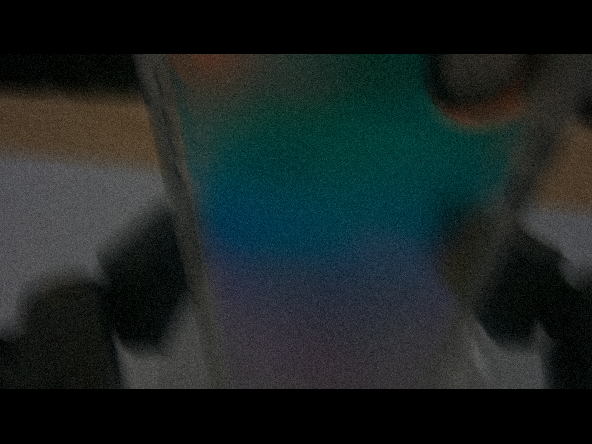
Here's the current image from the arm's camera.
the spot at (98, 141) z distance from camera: 30.3 cm.
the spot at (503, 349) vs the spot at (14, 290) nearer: The spot at (503, 349).
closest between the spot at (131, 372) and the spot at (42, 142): The spot at (131, 372).
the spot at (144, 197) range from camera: 23.3 cm.
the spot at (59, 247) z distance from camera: 22.1 cm.
